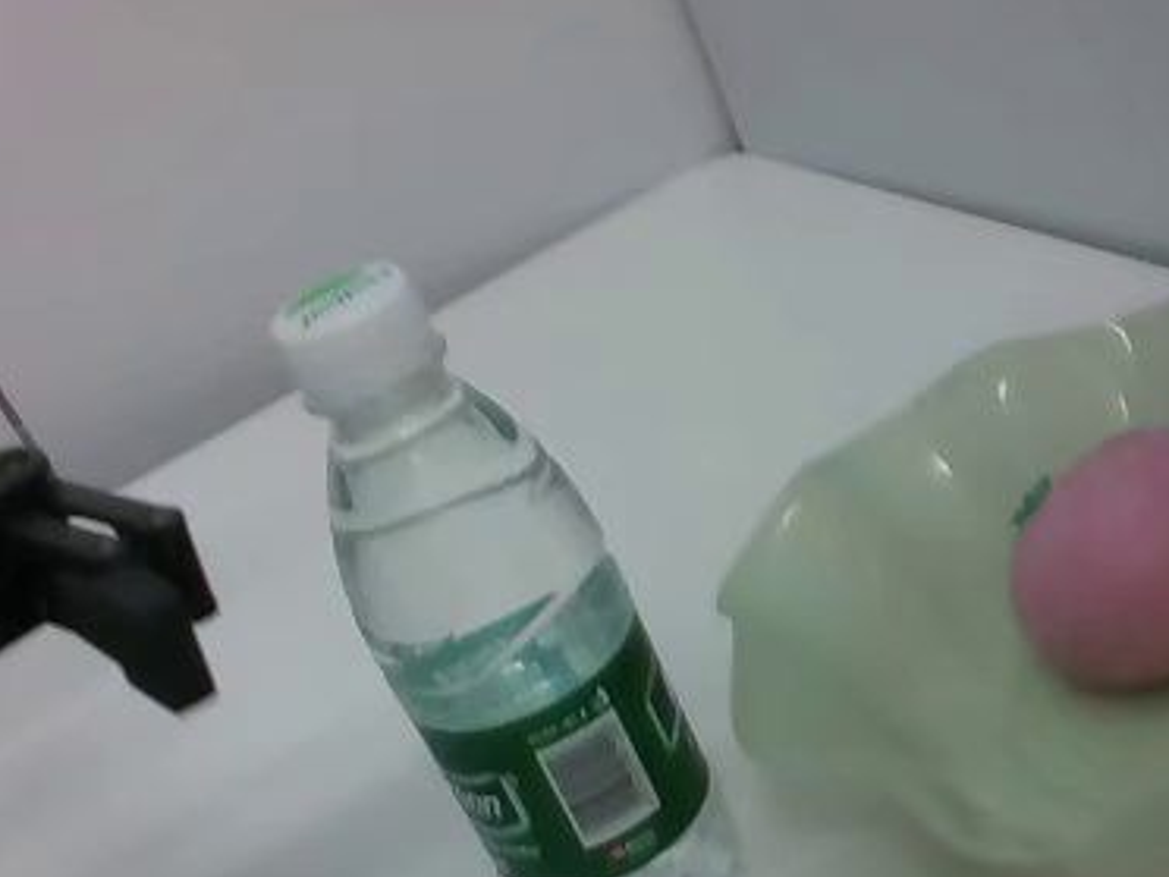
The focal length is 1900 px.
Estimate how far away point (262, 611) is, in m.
0.689
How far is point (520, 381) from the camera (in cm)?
77.4
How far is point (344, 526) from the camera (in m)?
0.421
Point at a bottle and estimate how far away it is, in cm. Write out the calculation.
Position in the image: (504, 677)
Endpoints: (380, 672), (611, 557)
Size in pixels = sqrt((611 - 380)**2 + (672 - 557)**2) = 258 px
Physical size ~ 5.8 cm
Depth = focal length * physical size / size in pixels = 1900 * 5.8 / 258 = 42.7 cm
